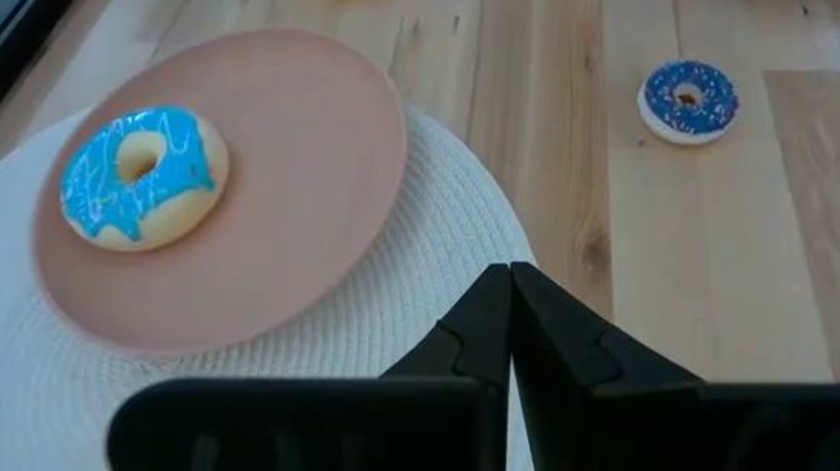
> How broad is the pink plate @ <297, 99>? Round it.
19cm
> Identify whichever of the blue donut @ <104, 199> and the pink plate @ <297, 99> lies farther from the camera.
The pink plate
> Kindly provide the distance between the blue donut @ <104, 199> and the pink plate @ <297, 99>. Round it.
11cm
